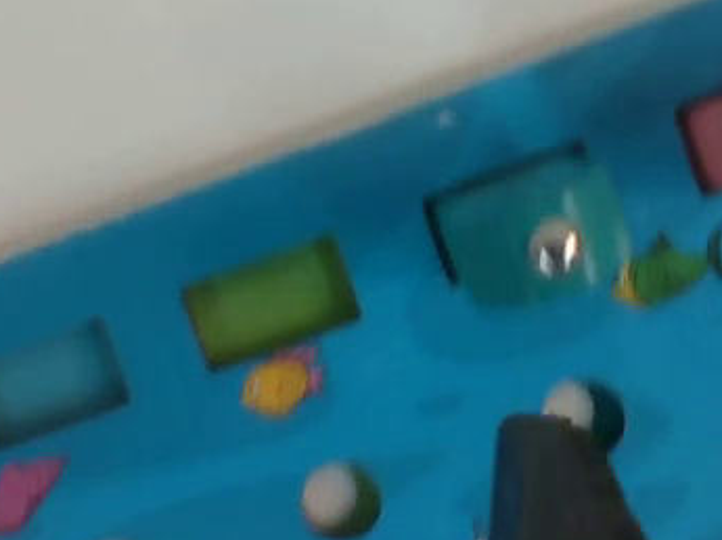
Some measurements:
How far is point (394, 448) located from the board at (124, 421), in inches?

1.6

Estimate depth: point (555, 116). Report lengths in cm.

18.4

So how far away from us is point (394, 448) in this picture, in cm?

19.0

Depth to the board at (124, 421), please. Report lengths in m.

0.188

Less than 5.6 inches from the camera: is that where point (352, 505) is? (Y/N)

N.

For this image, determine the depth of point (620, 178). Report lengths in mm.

185

